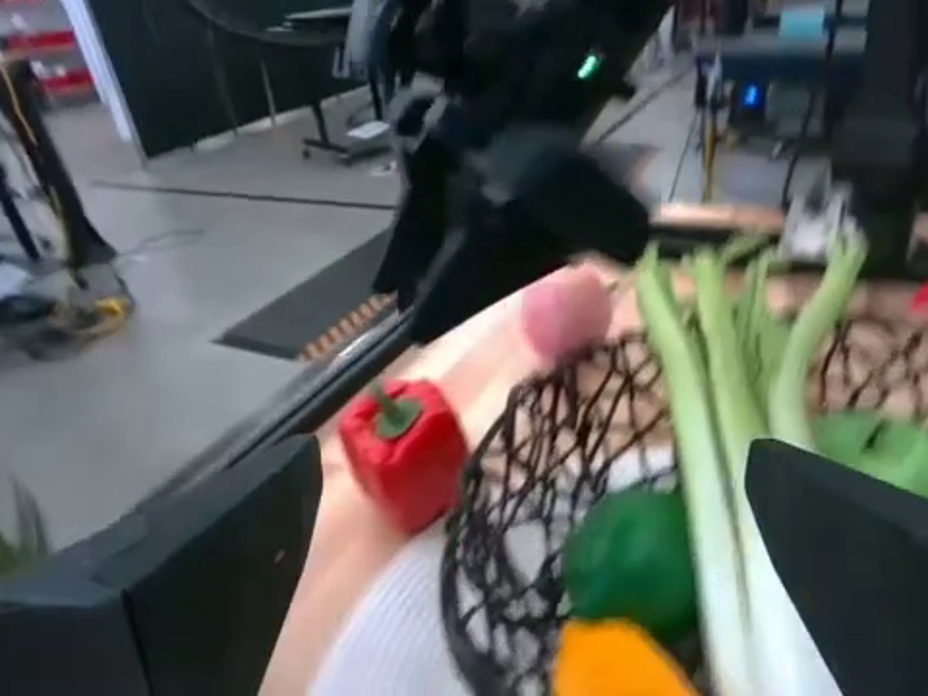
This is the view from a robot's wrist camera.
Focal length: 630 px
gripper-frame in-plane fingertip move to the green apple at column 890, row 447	17.0 cm right / 7.7 cm down.
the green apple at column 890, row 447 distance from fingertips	23.8 cm.
